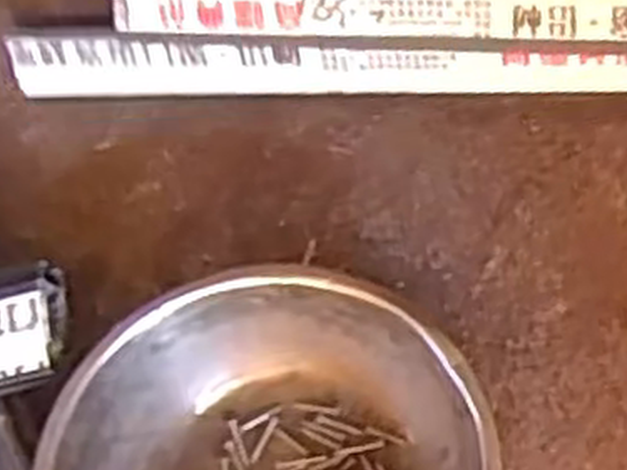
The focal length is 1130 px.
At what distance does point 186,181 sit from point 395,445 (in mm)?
218

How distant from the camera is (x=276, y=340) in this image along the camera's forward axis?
0.65 metres

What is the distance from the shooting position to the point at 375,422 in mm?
652

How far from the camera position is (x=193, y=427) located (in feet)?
2.19

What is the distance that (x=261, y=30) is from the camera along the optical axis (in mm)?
658

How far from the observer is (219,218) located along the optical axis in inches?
28.71

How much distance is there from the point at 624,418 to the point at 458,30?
0.24m

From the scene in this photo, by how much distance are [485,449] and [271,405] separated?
5.87 inches

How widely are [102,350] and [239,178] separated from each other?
165 millimetres

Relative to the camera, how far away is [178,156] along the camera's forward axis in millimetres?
739

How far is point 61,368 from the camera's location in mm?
636

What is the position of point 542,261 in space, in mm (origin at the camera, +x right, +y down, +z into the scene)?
(139, 16, 676)

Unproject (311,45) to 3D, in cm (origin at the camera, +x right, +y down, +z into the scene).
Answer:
(0.1, -10.7, 66.3)

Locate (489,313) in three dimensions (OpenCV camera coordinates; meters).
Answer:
(0.105, 0.047, 0.670)

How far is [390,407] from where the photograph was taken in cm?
64.8

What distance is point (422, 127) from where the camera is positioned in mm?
715
